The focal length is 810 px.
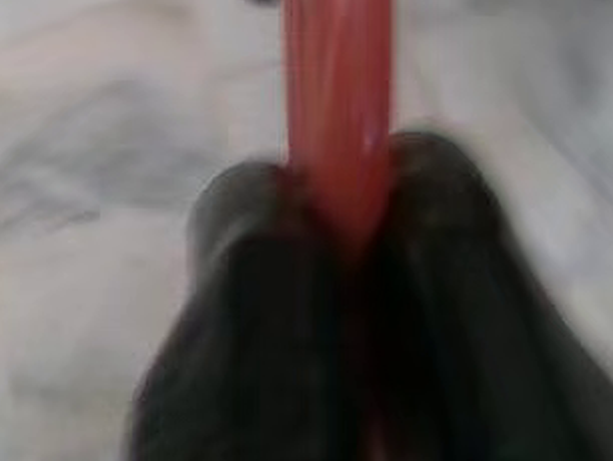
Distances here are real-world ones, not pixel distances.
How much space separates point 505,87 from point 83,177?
1.367ft

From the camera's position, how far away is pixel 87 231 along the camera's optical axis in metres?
0.715

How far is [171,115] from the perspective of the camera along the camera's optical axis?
0.752 m

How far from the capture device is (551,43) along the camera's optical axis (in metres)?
0.795

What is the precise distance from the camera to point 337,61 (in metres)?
0.074

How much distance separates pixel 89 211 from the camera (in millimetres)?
722

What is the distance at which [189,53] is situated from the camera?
76.6 centimetres

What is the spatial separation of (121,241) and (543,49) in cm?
45.0

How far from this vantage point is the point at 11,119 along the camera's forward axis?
74.7 centimetres

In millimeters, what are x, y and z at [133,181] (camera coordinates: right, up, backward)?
(-161, 47, -732)

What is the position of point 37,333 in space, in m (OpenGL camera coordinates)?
(-0.234, -0.089, -0.684)

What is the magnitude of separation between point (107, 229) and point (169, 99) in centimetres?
14.1

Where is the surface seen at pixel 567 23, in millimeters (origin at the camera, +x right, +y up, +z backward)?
(258, 207, -798)

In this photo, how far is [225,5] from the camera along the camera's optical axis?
77.7cm

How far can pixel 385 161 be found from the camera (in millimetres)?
78
